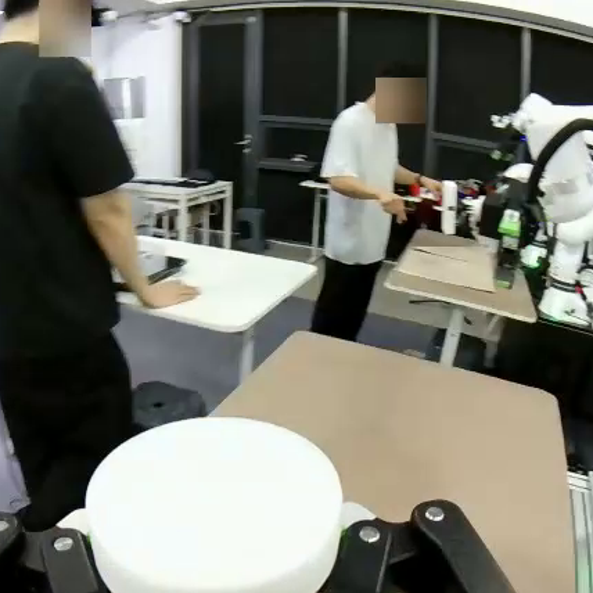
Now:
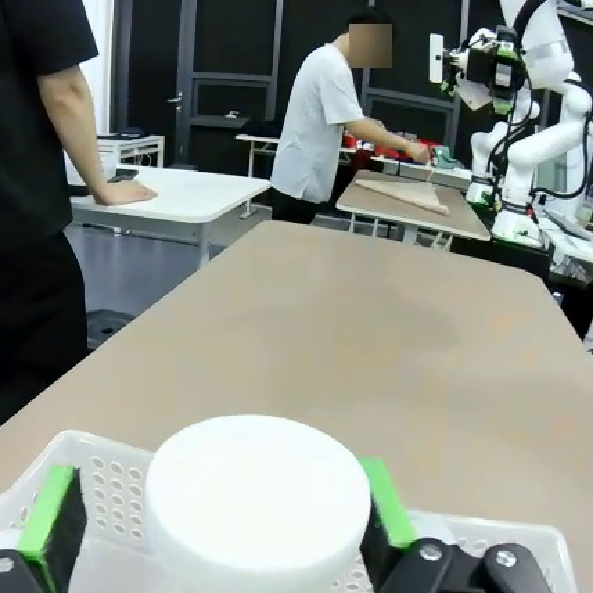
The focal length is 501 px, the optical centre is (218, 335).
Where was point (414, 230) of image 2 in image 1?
[462, 310]
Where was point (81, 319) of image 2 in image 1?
[126, 406]
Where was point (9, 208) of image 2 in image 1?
[56, 320]
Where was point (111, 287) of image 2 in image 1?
[173, 337]
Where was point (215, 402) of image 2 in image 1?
hidden
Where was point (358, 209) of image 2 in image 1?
[406, 289]
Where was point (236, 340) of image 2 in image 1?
hidden
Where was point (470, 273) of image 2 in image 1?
[480, 403]
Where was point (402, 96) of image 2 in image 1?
[467, 141]
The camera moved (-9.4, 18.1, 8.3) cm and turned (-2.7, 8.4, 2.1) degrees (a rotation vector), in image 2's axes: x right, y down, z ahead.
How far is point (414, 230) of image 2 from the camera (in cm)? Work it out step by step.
Match in image 1: (462, 310)
Lens distortion: too large to triangulate
Estimated depth ≈ 176.0 cm
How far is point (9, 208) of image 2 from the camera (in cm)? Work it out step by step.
Match in image 1: (56, 320)
Lens distortion: too large to triangulate
Estimated depth ≈ 89.7 cm
